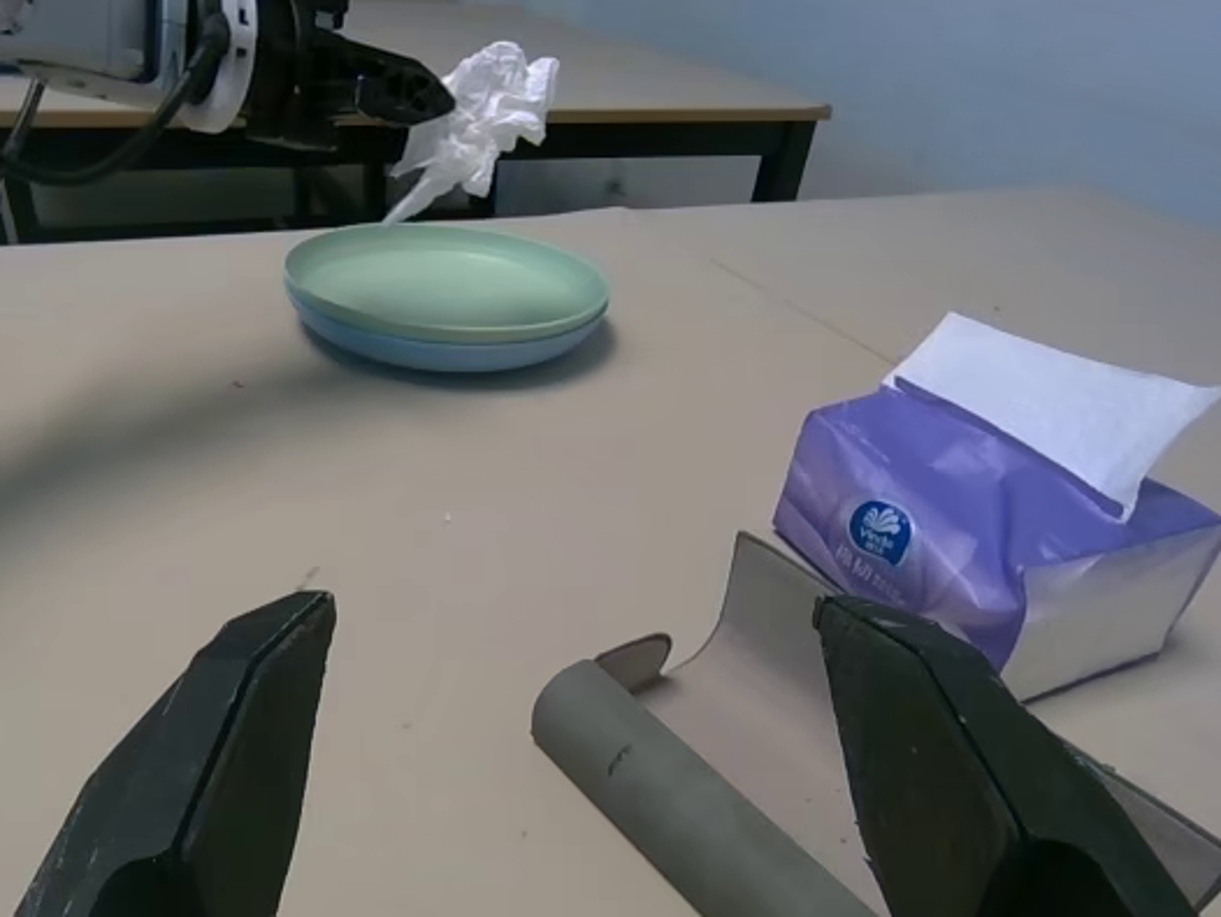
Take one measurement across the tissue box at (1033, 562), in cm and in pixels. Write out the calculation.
Real span: about 14.8 cm
Opposite edges: (797, 444), (1169, 630)
Apparent span = sqrt((1169 - 797)^2 + (630 - 444)^2) = 416 px
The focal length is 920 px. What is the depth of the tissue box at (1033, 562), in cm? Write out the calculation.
Depth = focal length * real span / apparent span = 920 * 14.8 / 416 = 32.7 cm
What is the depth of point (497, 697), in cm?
29.2
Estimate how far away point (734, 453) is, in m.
0.442
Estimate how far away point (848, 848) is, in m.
0.254
